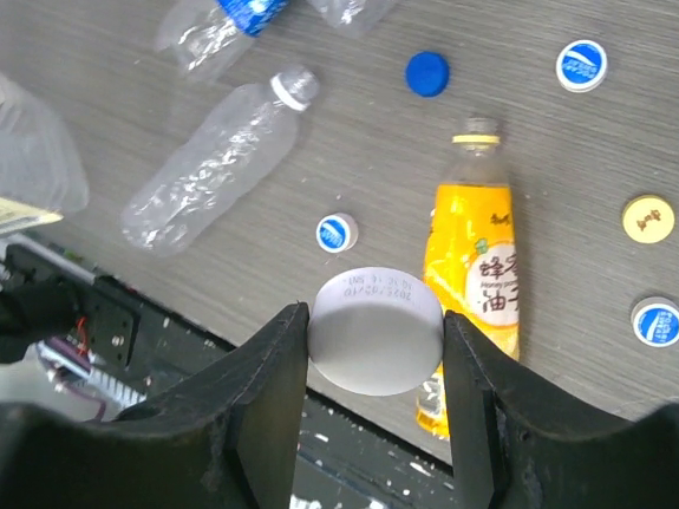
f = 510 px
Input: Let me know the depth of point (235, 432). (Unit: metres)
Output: 0.070 m
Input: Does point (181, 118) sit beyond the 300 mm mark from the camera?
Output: yes
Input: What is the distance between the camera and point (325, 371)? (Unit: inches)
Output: 5.7 in
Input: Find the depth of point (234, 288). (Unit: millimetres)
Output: 484 mm
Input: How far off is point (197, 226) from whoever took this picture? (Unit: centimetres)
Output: 48.9 cm
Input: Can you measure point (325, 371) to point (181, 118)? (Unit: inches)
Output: 15.4 in
